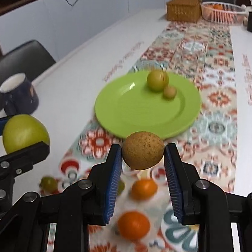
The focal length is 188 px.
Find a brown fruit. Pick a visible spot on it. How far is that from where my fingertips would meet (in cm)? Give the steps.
Where the fingertips would meet: at (144, 150), depth ≈ 12.9 cm
Brown fruit: at (143, 150), depth ≈ 11.1 cm
Ahead = object depth - fingertip depth = 11.1 - 12.9 = -1.8 cm
Right of the fingertips ≈ -0.1 cm
Down from the fingertips ≈ -0.5 cm
Distance = sqrt(ahead^2 + right^2 + down^2) = sqrt((-1.8)^2 + (-0.1)^2 + (-0.5)^2) = 1.9 cm
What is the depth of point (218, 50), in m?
0.581
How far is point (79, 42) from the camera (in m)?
1.357
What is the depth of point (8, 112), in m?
0.340
